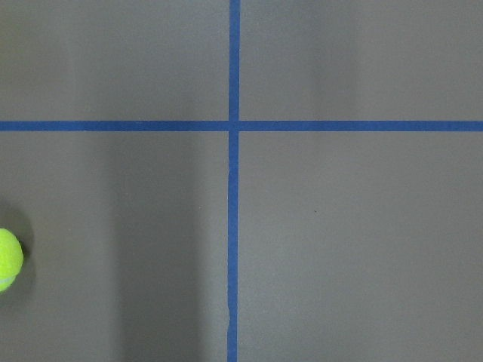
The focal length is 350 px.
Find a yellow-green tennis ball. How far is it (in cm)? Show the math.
Position in the image: (10, 249)
Endpoints: (11, 233), (11, 283)
Size in pixels = 283 - 233 = 50 px
Actual size: about 4.7 cm
Distance from the camera = focal length * actual size / size in pixels = 350 * 4.7 / 50 = 32.9 cm
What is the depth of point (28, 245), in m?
0.354
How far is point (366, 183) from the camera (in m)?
0.342
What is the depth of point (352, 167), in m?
0.342
